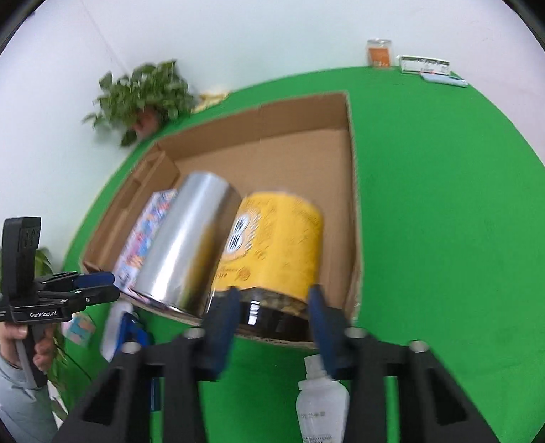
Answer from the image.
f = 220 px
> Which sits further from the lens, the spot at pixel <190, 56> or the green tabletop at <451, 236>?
The spot at pixel <190, 56>
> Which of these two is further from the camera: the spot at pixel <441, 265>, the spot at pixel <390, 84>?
The spot at pixel <390, 84>
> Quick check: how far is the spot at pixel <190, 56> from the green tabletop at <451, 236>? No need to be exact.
35 inches
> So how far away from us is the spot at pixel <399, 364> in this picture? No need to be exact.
2 inches
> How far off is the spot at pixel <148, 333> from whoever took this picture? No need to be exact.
9 inches
